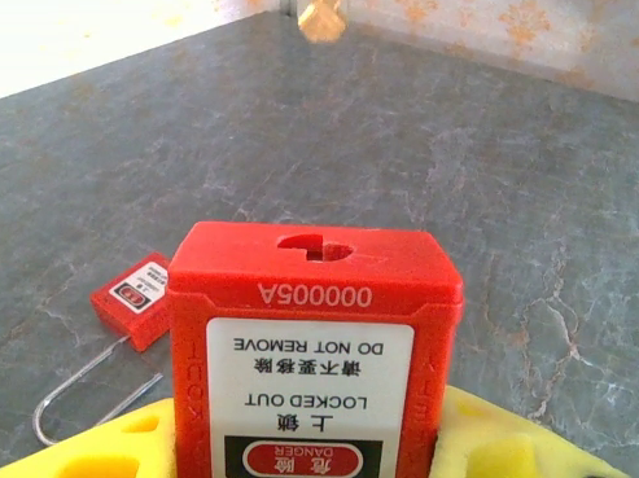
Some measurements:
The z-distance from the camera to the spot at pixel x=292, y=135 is 442 mm.
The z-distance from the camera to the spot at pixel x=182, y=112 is 479 mm.
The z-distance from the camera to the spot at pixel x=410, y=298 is 65 mm.
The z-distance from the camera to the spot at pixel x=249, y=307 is 65 mm.
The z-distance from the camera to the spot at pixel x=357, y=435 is 72 mm.
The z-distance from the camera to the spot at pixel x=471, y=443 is 72 mm.
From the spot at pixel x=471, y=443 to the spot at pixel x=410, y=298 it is 24 mm.
